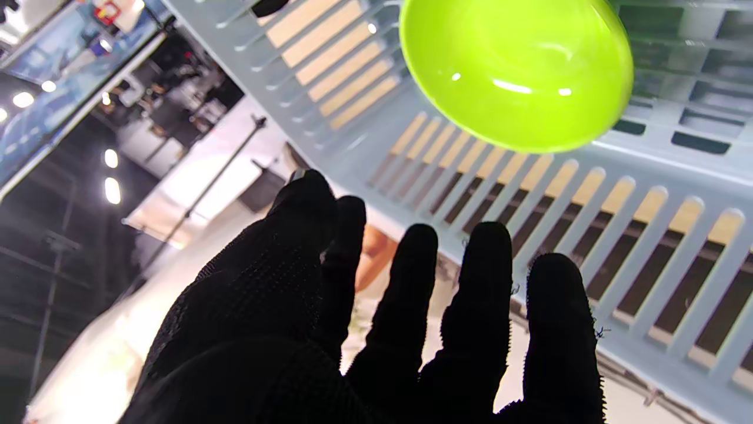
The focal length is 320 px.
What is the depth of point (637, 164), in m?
0.239
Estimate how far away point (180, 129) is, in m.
3.048
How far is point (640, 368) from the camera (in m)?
0.192
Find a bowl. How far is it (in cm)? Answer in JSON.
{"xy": [517, 70], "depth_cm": 24.3}
